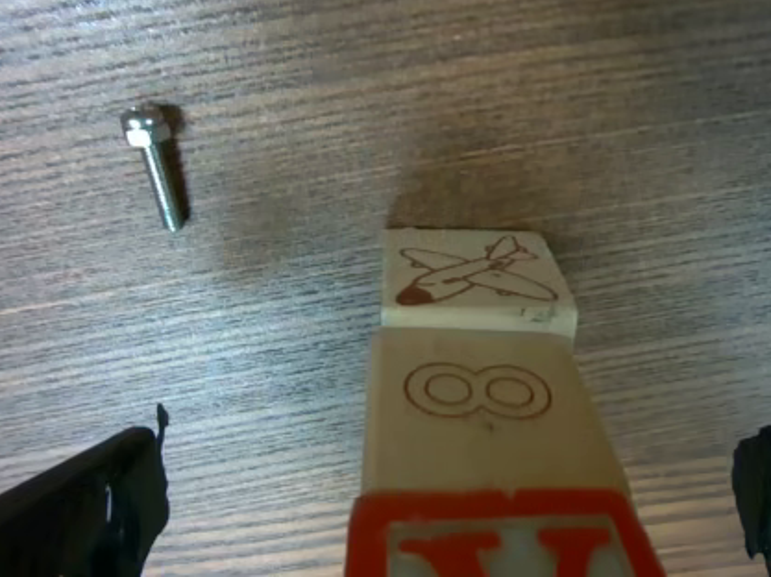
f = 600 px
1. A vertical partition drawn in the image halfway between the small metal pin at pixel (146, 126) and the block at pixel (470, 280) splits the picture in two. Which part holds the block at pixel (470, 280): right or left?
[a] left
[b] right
[b] right
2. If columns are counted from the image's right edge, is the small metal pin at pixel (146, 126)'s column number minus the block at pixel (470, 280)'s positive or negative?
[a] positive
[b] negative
[a] positive
